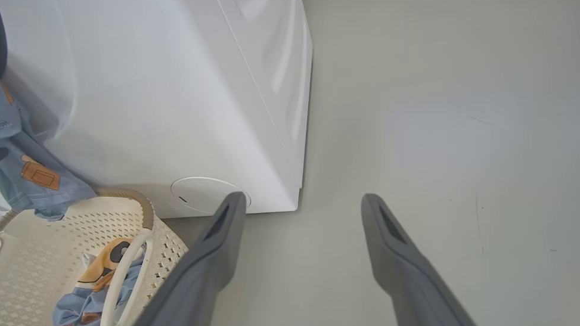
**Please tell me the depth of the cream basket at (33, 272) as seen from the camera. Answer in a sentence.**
The cream basket at (33, 272) is at a depth of 44.2 cm.

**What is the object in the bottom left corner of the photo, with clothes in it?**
A cream plastic basket

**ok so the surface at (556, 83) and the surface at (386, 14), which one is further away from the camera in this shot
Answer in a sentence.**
As for the surface at (556, 83) and the surface at (386, 14), the farther away is the surface at (386, 14).

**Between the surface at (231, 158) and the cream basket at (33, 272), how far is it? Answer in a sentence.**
The distance from the cream basket at (33, 272) to the surface at (231, 158) is 39.0 cm.

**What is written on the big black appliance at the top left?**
The appliance is white, not black.

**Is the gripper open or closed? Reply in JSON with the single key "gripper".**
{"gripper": "open"}

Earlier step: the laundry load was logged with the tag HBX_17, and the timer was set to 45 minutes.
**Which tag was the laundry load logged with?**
The laundry load was logged with the tag HBX_17.

